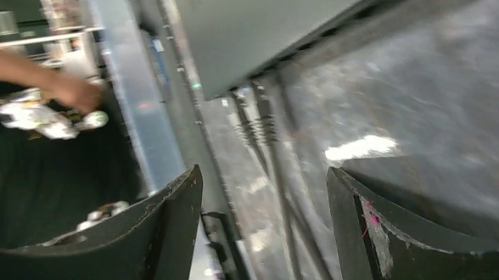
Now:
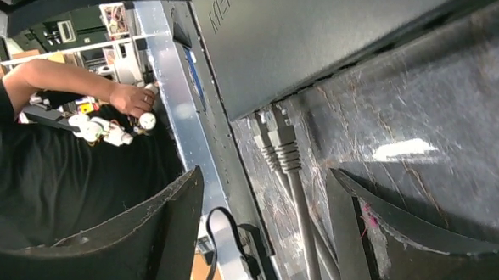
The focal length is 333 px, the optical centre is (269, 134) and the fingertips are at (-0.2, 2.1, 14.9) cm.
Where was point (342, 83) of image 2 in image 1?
[317, 56]
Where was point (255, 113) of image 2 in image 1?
[230, 91]
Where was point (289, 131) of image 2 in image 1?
[265, 105]
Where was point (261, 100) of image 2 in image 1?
[242, 74]
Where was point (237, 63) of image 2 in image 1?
[218, 39]
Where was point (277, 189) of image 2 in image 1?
[249, 170]
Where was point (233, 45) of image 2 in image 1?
[216, 21]
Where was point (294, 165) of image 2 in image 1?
[270, 138]
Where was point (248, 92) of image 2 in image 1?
[227, 67]
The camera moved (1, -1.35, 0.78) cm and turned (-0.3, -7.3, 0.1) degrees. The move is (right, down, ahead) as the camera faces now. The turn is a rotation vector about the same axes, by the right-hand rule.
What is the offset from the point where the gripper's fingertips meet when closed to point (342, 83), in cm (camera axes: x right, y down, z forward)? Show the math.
In image 1: (317, 56)
Lens distortion: small
With the camera's turn undone = (317, 56) rotated by (0.3, 7.3, -0.1) degrees = (361, 52)
Parallax in y = 52 - 83 = -31 px
Pixels from centre = 52 - 134 = -82 px
Depth = (focal length * move down - pixels from centre * move ahead) / parallax = (333 * (-1.35) - (-82) * 0.78) / (-31) = (-449.55 - (-63.96)) / (-31) = -385.59 / (-31) = 12.4 cm
Right of the camera = (x - centre x) * depth / focal length = (342 - 269) * 12.4 / 333 = 2.7 cm
Down from the camera = (y - centre y) * depth / focal length = (83 - 134) * 12.4 / 333 = -1.9 cm
Offset = (right, down, depth) - fingertips = (2.7, -1.9, 12.4) - (-0.2, 2.1, 14.9) = (2.9, -4.0, -2.5) cm
Between the fingers? no
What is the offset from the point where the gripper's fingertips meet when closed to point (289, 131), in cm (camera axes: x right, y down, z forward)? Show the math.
In image 1: (265, 105)
Lens distortion: small
With the camera's turn undone = (265, 105) rotated by (0.3, 7.3, -0.1) degrees = (308, 103)
Parallax in y = 103 - 131 = -28 px
Pixels from centre = 103 - 134 = -31 px
Depth = (focal length * move down - pixels from centre * move ahead) / parallax = (333 * (-1.35) - (-31) * 0.78) / (-28) = (-449.55 - (-24.18)) / (-28) = -425.37 / (-28) = 15.2 cm
Right of the camera = (x - centre x) * depth / focal length = (289 - 269) * 15.2 / 333 = 0.9 cm
Down from the camera = (y - centre y) * depth / focal length = (131 - 134) * 15.2 / 333 = -0.1 cm
Offset = (right, down, depth) - fingertips = (0.9, -0.1, 15.2) - (-0.2, 2.1, 14.9) = (1.1, -2.2, 0.3) cm
Between the fingers? no
